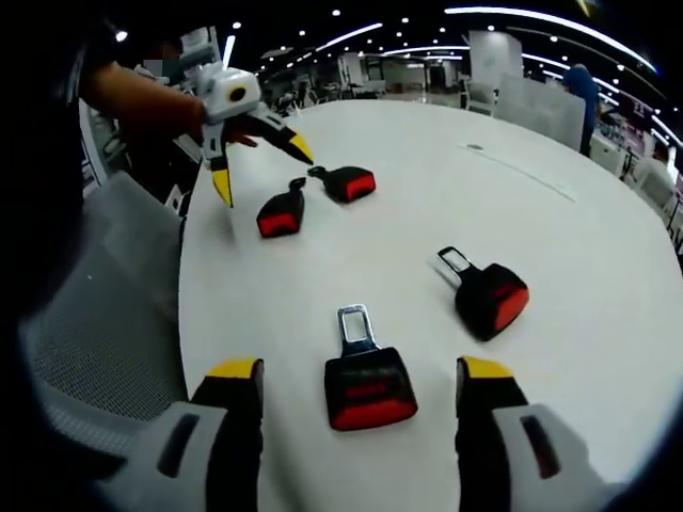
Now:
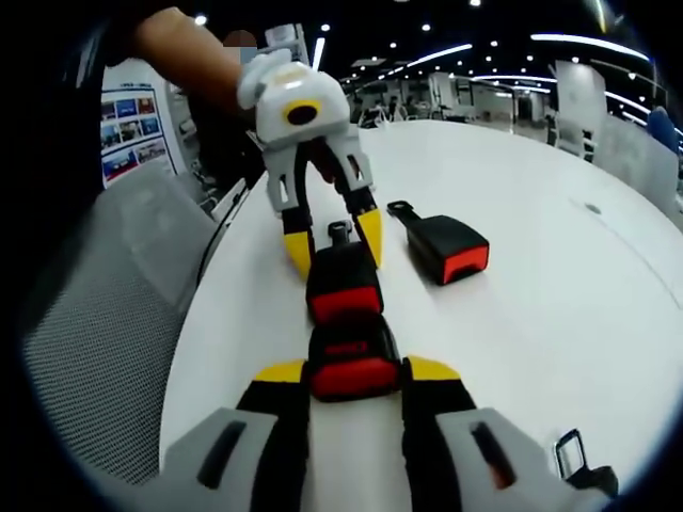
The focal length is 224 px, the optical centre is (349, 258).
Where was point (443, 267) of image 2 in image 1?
[346, 190]
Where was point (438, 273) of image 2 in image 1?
[344, 196]
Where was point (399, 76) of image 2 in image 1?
[308, 61]
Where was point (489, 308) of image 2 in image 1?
[380, 207]
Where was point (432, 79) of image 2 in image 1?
[341, 60]
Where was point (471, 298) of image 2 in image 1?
[368, 205]
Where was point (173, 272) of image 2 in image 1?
[158, 251]
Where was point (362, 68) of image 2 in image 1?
[271, 59]
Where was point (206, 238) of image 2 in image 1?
[176, 227]
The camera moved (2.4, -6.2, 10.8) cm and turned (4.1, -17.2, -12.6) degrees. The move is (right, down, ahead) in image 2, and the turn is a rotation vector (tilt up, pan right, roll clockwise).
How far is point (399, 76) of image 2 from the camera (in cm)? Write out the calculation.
In image 1: (308, 61)
Lens distortion: too large to triangulate
Depth by eye ≈ 440.7 cm
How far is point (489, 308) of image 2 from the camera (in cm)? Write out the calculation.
In image 1: (380, 207)
Lens distortion: too large to triangulate
Depth by eye ≈ 13.8 cm
